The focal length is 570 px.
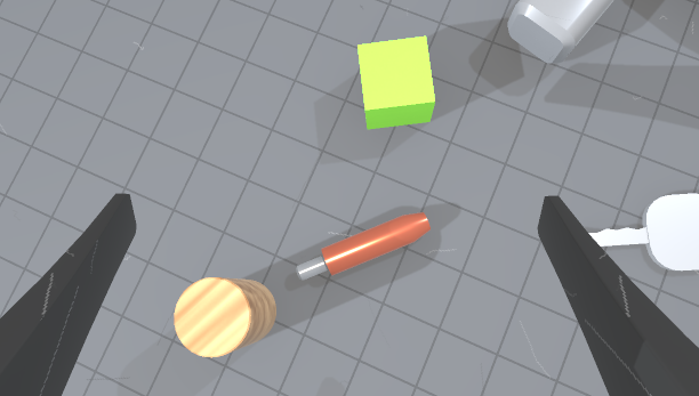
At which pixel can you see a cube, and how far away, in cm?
(396, 82), 19.2 cm

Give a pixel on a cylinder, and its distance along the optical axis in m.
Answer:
(223,315), 0.166 m

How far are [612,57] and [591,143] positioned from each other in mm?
34

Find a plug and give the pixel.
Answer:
(367, 245)

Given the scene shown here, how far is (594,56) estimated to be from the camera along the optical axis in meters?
0.21

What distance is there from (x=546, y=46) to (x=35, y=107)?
7.69 inches

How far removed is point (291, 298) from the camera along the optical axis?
0.21 metres

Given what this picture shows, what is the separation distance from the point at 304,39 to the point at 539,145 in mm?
98

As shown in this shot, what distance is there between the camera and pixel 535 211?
206 mm

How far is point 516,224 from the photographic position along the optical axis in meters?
0.21

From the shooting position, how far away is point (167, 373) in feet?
0.67

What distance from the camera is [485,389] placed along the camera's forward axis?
198 mm

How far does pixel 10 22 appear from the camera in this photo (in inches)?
9.08

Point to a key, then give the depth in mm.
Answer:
(676, 233), 199 mm

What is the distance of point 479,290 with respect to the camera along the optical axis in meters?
0.20

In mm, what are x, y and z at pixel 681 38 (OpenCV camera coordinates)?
(123, -59, 213)

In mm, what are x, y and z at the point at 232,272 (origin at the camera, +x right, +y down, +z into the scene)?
(-43, 27, 209)
